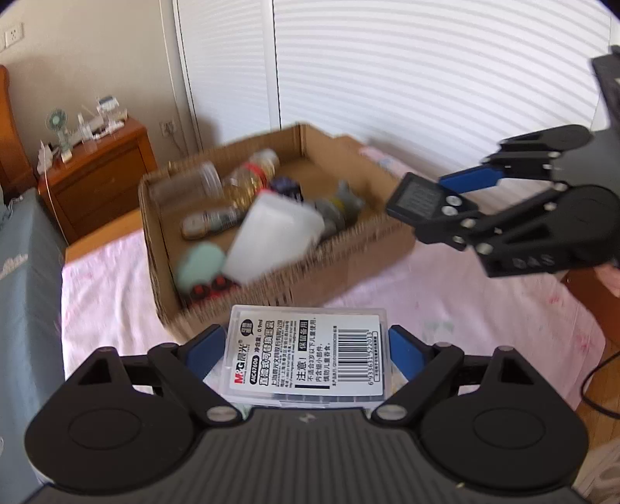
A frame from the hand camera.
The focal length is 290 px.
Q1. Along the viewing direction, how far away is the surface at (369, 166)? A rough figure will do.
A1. 31 cm from the camera.

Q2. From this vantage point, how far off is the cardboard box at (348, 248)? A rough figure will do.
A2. Looks like 23 cm.

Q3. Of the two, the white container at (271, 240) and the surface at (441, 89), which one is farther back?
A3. the surface at (441, 89)

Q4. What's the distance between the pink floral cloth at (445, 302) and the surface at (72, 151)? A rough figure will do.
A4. Roughly 130 cm in a straight line.

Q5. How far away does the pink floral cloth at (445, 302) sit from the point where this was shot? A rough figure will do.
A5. About 27 cm from the camera.

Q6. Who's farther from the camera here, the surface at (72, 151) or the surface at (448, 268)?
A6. The surface at (72, 151) is more distant.

